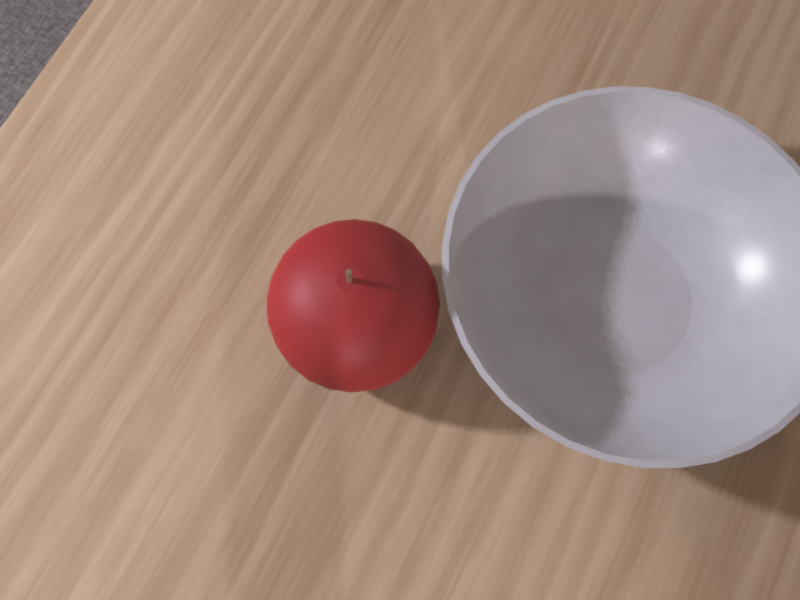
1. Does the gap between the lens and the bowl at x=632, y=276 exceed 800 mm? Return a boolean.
False
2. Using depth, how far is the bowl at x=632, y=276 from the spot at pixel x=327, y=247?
161 mm.
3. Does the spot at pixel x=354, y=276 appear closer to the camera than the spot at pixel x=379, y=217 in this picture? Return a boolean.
True
